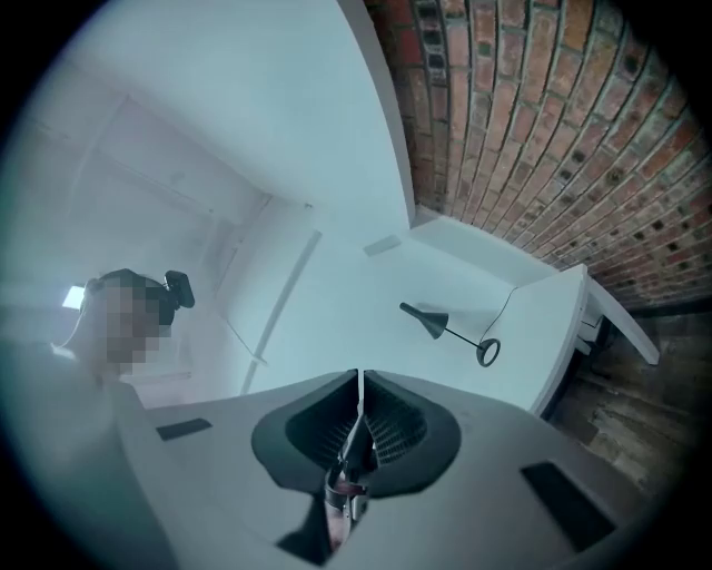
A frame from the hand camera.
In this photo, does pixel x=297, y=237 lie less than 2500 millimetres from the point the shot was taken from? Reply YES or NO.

YES

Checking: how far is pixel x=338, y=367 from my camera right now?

99.2 centimetres

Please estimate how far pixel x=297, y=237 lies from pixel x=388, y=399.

133.9 centimetres

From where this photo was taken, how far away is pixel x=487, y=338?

73.4 centimetres

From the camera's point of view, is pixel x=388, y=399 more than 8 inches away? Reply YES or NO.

NO

